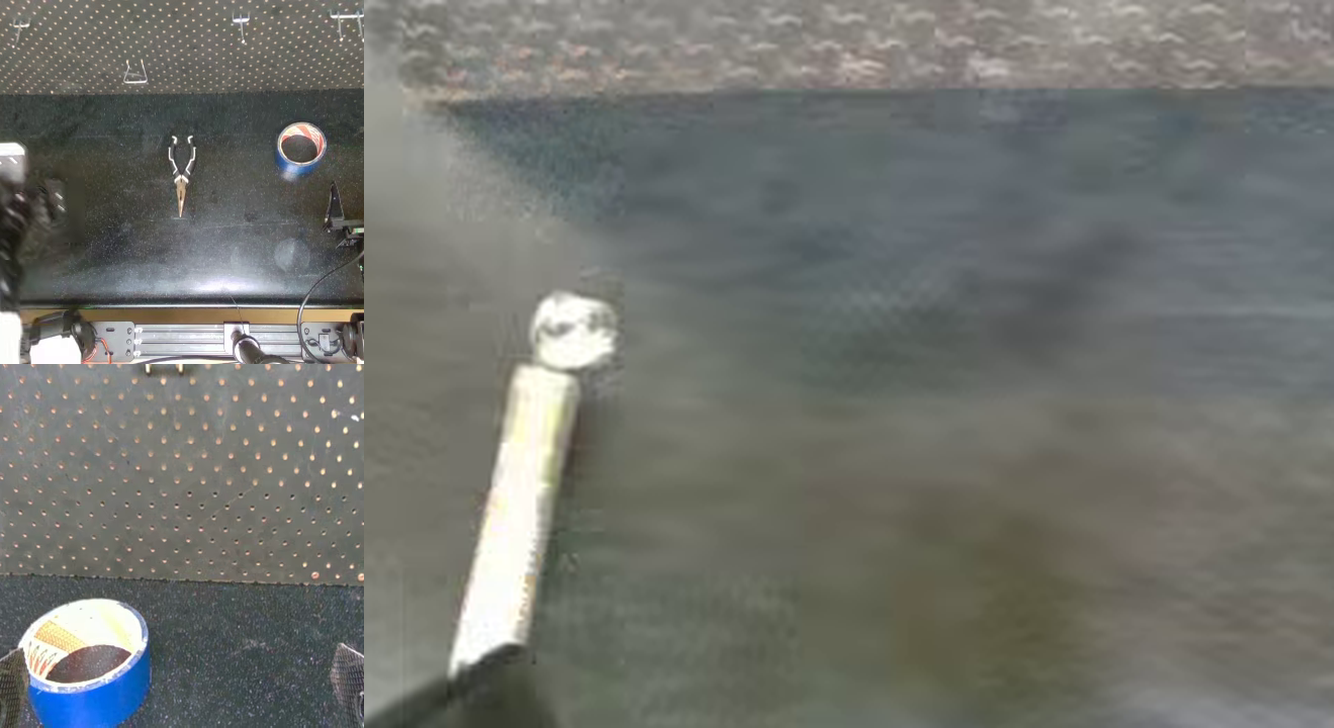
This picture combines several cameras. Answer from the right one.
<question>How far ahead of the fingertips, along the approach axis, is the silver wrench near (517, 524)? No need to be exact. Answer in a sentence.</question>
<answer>Along the tool axis, the silver wrench near (517, 524) sits beyond the tool tip by 7 in.</answer>
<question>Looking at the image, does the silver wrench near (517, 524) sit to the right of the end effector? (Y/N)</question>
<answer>N</answer>
